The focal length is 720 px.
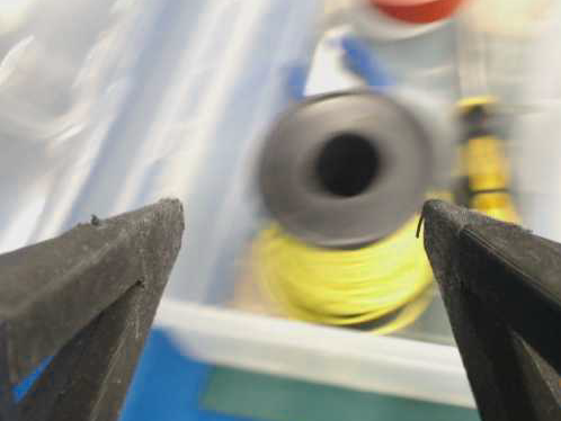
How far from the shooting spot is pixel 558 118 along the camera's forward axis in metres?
0.33

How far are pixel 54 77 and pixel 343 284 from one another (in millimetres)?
221

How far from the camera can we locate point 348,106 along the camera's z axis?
12.20 inches

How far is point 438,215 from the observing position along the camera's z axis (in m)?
0.15

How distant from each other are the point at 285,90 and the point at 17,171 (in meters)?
0.16

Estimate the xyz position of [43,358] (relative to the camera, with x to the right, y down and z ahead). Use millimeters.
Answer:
(-33, 20, 100)

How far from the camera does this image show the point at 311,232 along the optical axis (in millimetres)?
282

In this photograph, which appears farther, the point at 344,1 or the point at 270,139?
the point at 344,1

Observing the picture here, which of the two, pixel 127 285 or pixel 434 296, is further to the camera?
pixel 434 296

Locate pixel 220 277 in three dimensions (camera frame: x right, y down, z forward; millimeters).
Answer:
(-32, 35, 379)

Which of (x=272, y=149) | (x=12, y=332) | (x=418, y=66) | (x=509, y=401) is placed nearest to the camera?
(x=12, y=332)

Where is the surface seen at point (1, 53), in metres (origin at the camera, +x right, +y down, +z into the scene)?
(-0.152, -0.086, 0.390)

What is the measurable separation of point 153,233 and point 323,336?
0.15m

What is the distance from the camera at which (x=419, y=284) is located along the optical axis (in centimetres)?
32.9

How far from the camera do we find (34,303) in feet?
0.32

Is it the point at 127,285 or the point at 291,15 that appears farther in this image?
the point at 291,15

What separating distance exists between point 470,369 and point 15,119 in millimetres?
332

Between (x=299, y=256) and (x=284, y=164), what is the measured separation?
40 mm

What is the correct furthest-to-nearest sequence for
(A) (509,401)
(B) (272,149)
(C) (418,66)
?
(C) (418,66) > (B) (272,149) > (A) (509,401)

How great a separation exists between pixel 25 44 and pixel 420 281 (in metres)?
0.25

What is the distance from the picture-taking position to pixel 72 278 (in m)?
0.11

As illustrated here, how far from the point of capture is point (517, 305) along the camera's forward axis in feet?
0.36

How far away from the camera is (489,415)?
0.13 m
